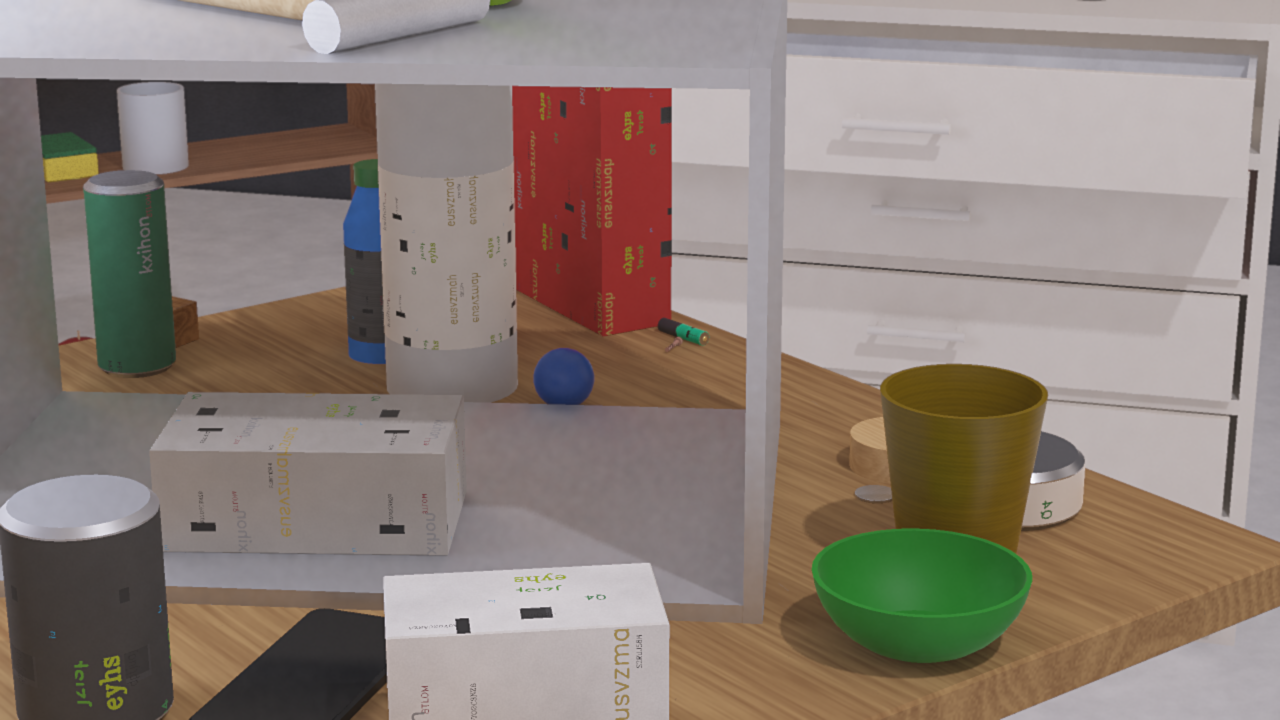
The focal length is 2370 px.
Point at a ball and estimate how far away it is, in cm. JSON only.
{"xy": [563, 377], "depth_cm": 152.6}
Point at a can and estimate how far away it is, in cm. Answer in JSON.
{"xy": [130, 273], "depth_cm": 158.2}
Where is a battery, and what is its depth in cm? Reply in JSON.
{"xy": [683, 331], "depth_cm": 167.9}
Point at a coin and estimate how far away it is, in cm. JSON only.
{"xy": [874, 494], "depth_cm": 140.1}
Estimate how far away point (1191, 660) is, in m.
2.690
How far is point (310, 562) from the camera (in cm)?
128.8
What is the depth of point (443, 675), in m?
1.051
